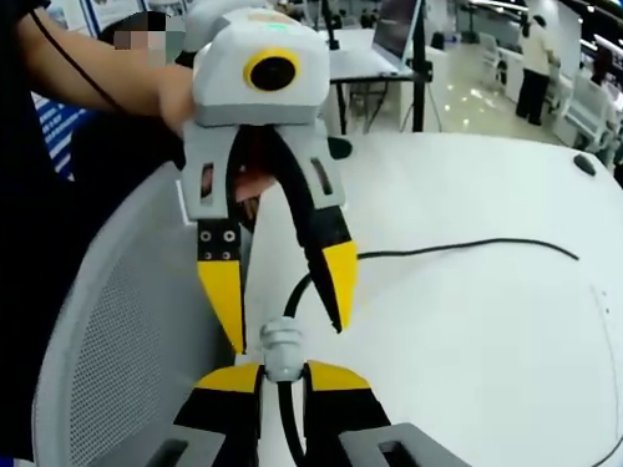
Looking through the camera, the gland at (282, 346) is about 12 cm away.
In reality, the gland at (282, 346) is 2 cm wide.
